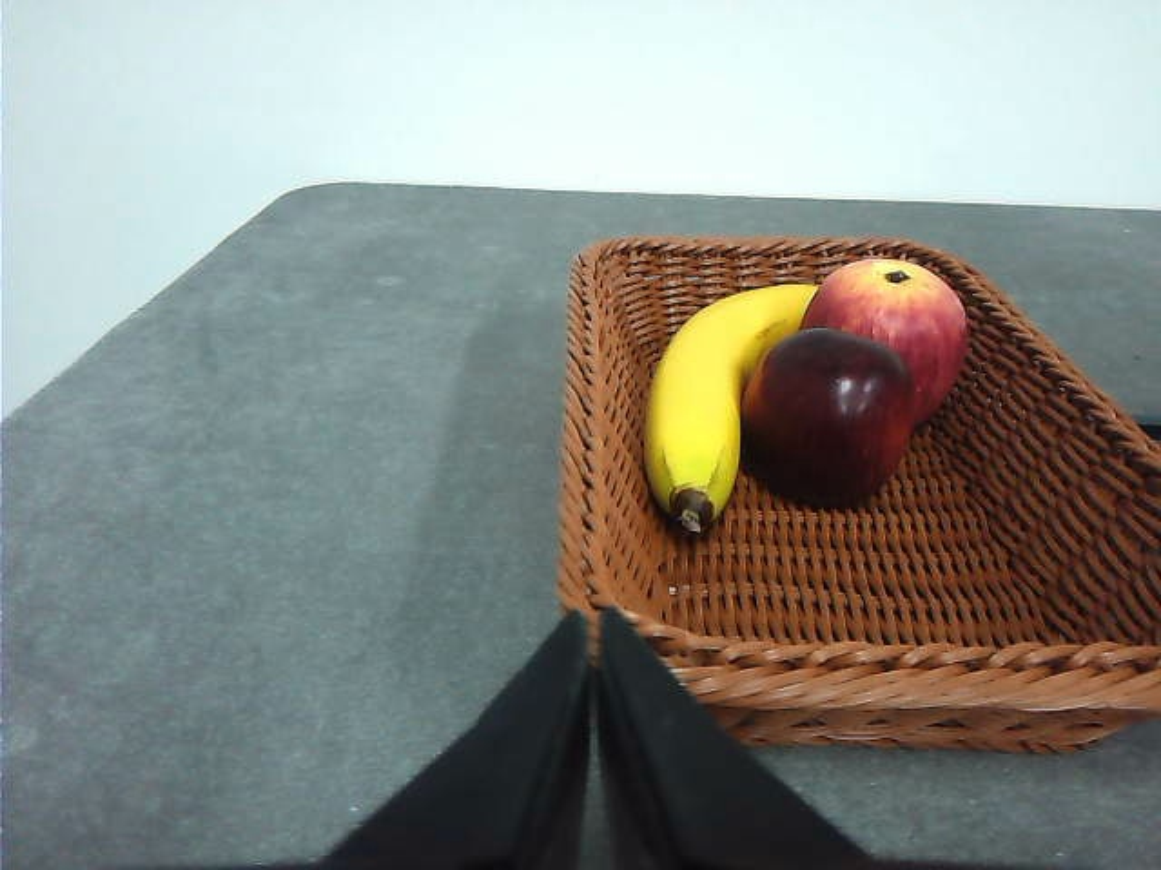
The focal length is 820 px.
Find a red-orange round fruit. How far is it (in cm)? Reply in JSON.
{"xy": [895, 323], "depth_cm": 33.2}
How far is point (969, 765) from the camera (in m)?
0.240
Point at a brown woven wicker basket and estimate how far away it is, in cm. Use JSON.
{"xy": [853, 560], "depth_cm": 30.0}
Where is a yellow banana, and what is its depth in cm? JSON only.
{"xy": [713, 396], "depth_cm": 31.8}
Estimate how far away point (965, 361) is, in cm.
36.9
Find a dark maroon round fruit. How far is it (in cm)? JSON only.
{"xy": [828, 414], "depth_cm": 29.8}
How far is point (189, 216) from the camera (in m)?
0.728
